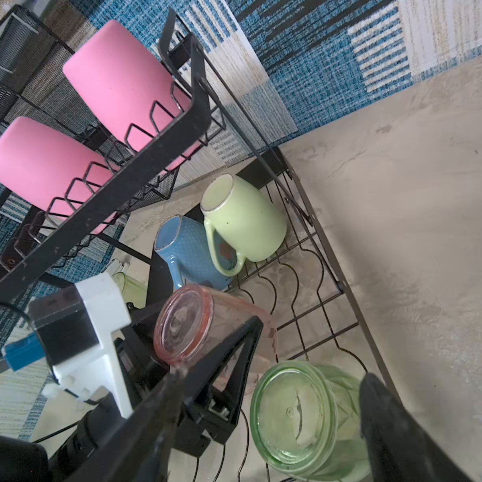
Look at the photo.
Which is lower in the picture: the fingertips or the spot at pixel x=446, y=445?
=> The spot at pixel x=446, y=445 is lower in the picture.
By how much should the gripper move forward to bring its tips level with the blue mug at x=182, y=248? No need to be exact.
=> Around 25 centimetres to go.
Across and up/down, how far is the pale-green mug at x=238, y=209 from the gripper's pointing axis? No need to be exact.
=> Move the gripper 4 centimetres to the left and 3 centimetres down.
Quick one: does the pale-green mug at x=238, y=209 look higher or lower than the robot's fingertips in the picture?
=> In the picture, the pale-green mug at x=238, y=209 appears higher than the robot's fingertips.
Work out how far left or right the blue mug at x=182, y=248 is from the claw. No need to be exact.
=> Probably 12 centimetres to the left.
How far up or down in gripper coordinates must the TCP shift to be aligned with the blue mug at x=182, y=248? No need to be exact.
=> For the arm to point straight at the blue mug at x=182, y=248, its up/down shift in gripper coordinates is 8 centimetres down.
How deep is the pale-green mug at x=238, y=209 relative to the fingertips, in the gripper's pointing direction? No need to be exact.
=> The pale-green mug at x=238, y=209: 25 centimetres.
